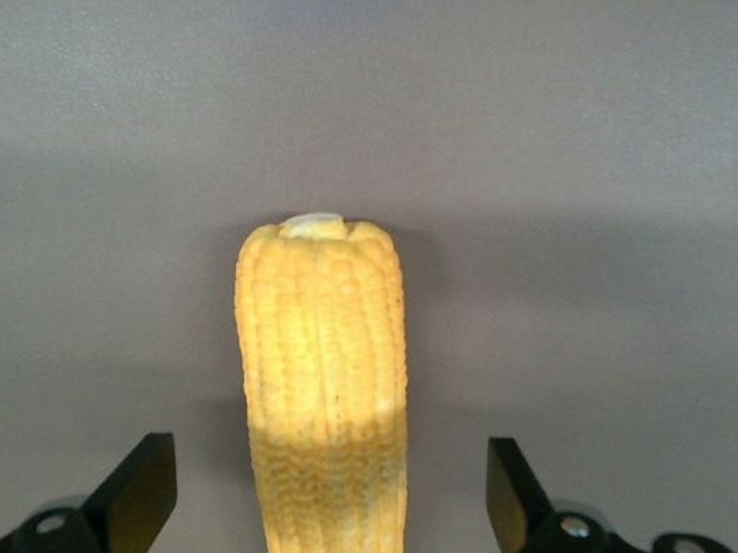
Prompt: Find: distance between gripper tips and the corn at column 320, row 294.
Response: 5.4 centimetres.

